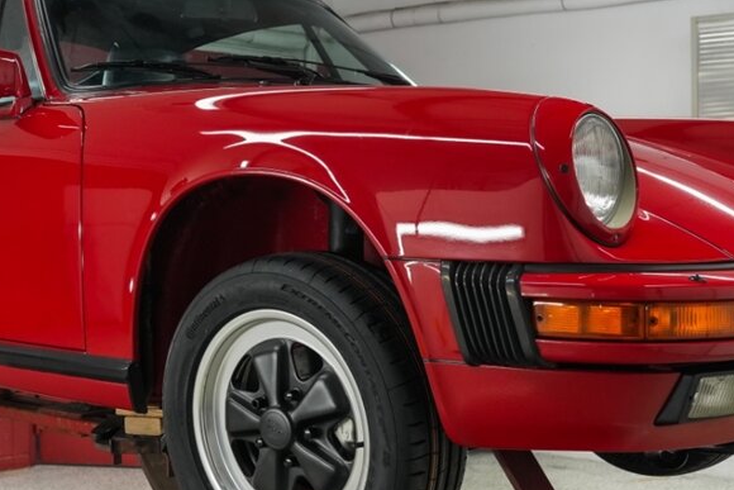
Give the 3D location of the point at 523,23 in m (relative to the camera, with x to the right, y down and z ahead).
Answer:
(0.89, -1.27, 7.36)

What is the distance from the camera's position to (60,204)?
219 cm

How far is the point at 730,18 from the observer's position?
246 inches

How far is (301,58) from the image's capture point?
2553 millimetres

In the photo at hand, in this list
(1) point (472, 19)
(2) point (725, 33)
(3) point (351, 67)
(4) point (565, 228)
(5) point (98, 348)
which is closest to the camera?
(4) point (565, 228)

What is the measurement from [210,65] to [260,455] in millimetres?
814

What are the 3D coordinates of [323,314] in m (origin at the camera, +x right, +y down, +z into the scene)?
(-0.06, 0.10, 1.77)

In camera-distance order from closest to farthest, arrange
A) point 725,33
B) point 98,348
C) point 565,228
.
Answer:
point 565,228 → point 98,348 → point 725,33

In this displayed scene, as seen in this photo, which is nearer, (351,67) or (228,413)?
(228,413)

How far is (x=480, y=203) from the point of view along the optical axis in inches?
66.7

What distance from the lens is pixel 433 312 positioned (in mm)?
1700

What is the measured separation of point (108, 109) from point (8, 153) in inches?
11.3

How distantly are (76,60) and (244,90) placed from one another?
1.50ft

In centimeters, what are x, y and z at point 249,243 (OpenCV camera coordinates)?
(-21, 0, 225)

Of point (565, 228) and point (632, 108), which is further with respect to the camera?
point (632, 108)

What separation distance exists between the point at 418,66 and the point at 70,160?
19.2ft

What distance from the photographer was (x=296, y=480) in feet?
6.26

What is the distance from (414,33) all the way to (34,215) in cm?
579

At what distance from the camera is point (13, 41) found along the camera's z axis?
2706 mm

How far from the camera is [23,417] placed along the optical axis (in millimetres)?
2760

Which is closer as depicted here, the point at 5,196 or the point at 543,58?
the point at 5,196

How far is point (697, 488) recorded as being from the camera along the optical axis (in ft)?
20.0

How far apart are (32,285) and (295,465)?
2.17 ft
